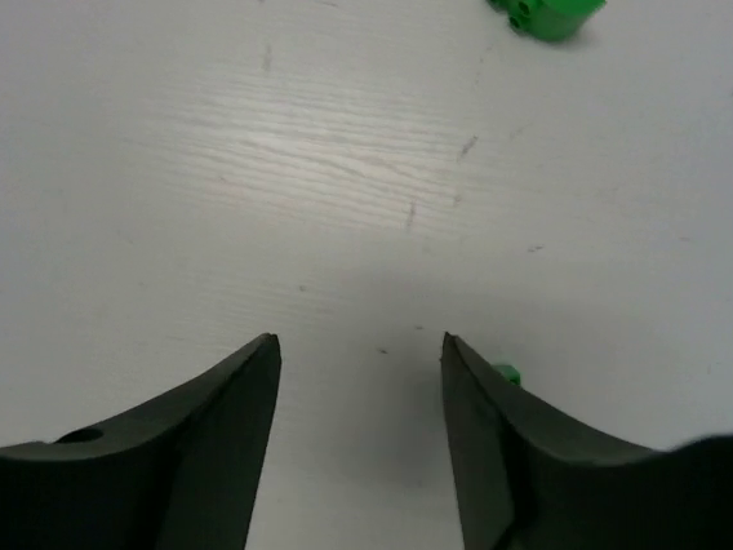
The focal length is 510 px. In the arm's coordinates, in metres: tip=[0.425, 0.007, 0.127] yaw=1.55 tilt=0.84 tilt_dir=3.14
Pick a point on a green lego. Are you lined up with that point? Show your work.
Green lego: pixel (549, 4)
Where the gripper would land if lowered straight down: (373, 311)
Offset right in the image ~ 0.073 m
Offset up in the image ~ 0.134 m
Image right, in the arm's axes = (cos(yaw), sin(yaw)) = (cos(1.55), sin(1.55)) = (0.021, 1.000)
Image up, in the arm's axes = (-sin(yaw), cos(yaw)) = (-1.000, 0.021)
Move = offset right * image right + offset up * image up = 0.073 * (0.021, 1.000) + 0.134 * (-1.000, 0.021) = (-0.132, 0.076) m
Target = tip + move = (0.425, 0.007) + (-0.132, 0.076) = (0.293, 0.083) m
Length of the move = sqrt((-0.132)**2 + 0.076**2) = 0.152 m
Lined up (within 0.02 m)? 0.152 >= 0.02, so no
